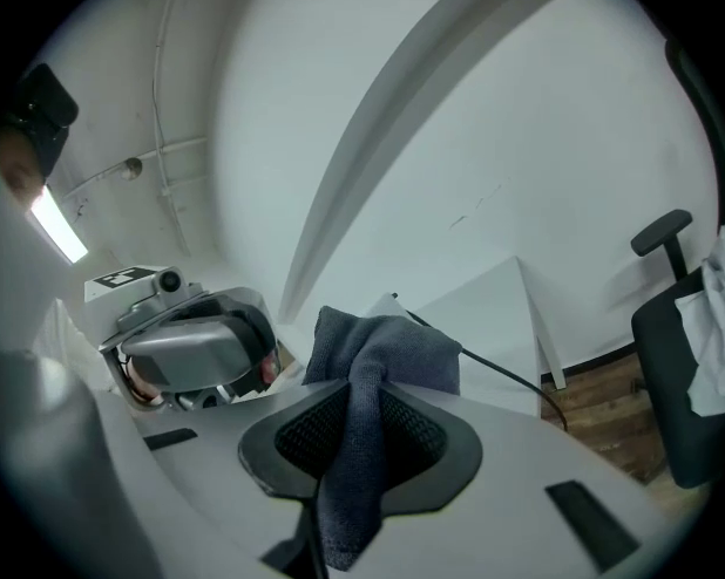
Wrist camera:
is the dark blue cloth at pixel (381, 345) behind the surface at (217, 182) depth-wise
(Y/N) N
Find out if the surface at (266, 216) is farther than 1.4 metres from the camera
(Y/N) N
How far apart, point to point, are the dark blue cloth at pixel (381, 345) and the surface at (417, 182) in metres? 0.711 metres
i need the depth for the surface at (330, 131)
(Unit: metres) 0.532 metres
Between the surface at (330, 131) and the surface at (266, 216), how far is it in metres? 0.751 metres
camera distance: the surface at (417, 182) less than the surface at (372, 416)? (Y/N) N
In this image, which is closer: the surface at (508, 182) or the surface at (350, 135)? the surface at (508, 182)
